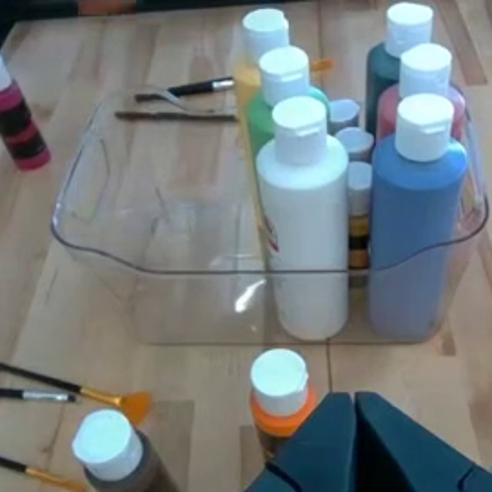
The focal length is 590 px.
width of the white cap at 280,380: 26 mm
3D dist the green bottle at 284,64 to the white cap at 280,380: 170 mm
